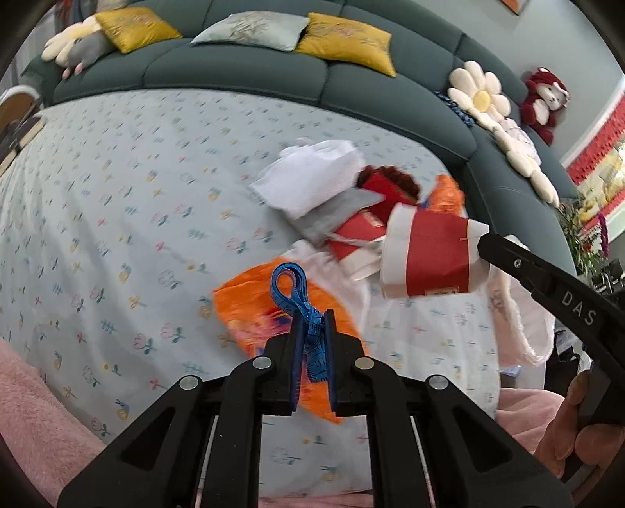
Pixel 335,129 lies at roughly 15.5 inches from the camera.
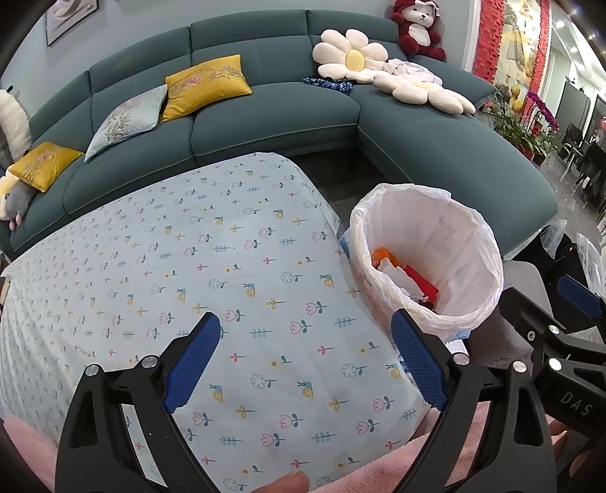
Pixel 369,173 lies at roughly 45.2 inches from the camera.
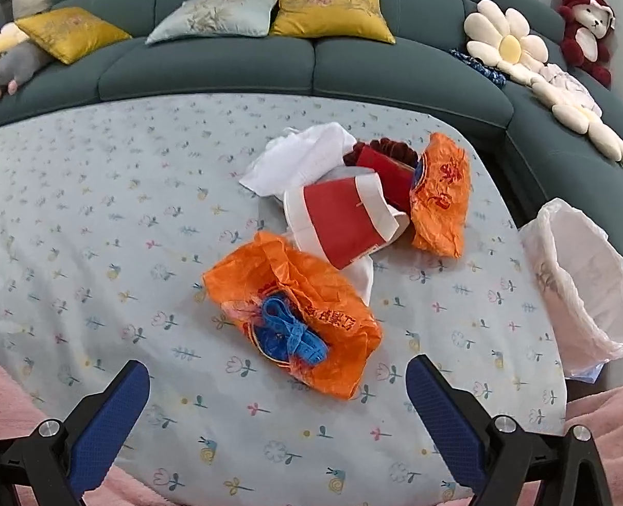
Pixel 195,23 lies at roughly 31.6 inches from the camera.
